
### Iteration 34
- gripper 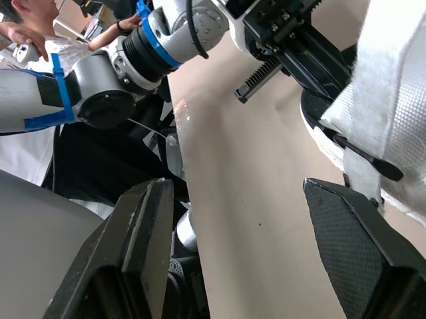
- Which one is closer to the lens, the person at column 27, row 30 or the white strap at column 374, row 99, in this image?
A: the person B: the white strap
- B
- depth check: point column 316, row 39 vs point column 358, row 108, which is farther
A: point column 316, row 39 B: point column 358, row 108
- A
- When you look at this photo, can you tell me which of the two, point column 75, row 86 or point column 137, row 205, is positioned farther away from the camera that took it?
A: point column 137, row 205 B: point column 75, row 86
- B

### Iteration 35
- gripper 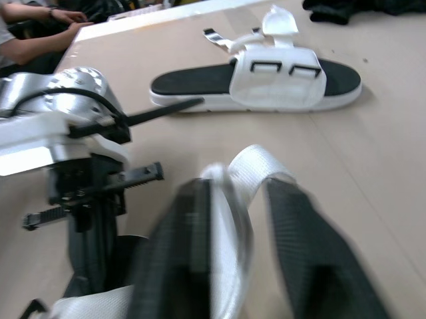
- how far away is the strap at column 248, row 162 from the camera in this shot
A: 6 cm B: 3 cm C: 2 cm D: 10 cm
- D

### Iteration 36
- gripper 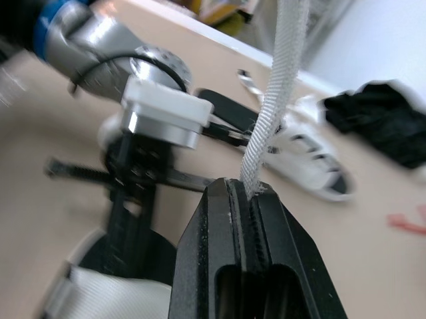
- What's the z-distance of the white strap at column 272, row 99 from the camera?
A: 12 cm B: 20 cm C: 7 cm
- C
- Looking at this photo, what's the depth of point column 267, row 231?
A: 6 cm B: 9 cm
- A
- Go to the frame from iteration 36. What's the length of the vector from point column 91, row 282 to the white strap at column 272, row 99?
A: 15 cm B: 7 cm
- A
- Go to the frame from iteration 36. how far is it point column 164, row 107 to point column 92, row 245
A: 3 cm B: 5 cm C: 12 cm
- C
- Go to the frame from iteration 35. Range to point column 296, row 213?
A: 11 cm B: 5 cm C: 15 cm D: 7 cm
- D
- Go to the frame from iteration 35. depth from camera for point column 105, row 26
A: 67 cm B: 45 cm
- A
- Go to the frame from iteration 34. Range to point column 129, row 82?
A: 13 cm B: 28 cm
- B
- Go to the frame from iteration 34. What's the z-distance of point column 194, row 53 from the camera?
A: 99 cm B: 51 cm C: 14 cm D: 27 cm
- D
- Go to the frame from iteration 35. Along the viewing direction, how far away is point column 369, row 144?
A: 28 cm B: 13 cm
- A
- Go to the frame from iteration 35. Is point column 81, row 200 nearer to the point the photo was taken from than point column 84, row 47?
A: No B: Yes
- B
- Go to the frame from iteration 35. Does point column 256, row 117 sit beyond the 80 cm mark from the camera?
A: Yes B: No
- B
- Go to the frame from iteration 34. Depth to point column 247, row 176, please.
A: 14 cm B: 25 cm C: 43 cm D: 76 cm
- B
